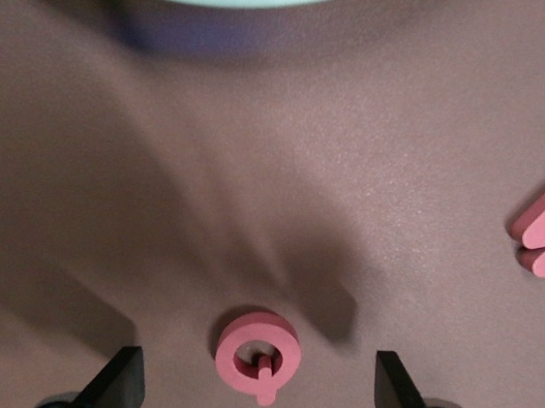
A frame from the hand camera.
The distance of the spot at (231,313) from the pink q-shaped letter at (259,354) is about 2.1 centimetres.
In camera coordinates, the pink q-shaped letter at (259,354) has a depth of 15.5 centimetres.
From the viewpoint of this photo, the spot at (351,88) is 13.0 centimetres away.
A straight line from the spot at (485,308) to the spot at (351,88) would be 10.4 centimetres long.
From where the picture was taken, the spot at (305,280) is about 14.8 centimetres away.
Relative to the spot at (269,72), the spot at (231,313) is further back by 2.3 centimetres.
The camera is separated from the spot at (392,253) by 14.8 centimetres.
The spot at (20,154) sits 12.8 centimetres from the camera.
